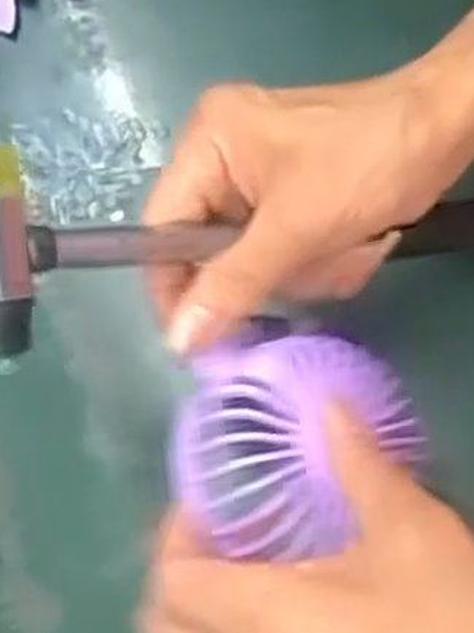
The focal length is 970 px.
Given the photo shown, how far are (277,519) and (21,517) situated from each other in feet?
0.547

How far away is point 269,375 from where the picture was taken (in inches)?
12.73

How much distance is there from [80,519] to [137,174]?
0.164 meters

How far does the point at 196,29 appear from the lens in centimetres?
49.7

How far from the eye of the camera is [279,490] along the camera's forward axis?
30.7 centimetres

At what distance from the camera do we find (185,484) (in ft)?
1.023

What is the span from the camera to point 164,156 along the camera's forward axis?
0.475 m

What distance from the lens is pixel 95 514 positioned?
0.424m

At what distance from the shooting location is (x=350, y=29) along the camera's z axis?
0.492 m

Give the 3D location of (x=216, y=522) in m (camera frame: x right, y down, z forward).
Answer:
(-0.006, 0.066, 0.307)

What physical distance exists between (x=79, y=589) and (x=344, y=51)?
29.0cm

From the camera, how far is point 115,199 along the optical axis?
0.465 m

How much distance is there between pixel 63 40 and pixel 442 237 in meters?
0.224

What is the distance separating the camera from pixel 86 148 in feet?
1.551

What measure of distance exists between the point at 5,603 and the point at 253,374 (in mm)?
174

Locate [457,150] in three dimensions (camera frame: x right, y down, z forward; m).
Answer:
(0.077, -0.057, 0.331)

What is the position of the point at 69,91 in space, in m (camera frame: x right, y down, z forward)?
(-0.081, -0.110, 0.486)
